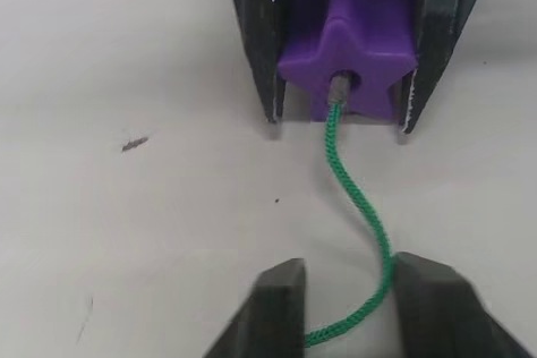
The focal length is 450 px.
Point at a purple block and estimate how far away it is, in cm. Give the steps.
Position in the image: (357, 30)
Endpoints: (287, 40), (412, 38)
Size in pixels = √((412 - 287)² + (40 - 38)²) = 125 px
Actual size ≈ 2.9 cm
Depth = focal length × actual size / size in pixels = 450 × 2.9 / 125 = 10.4 cm
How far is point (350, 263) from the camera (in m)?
0.102
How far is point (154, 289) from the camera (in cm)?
10.4
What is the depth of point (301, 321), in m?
0.083
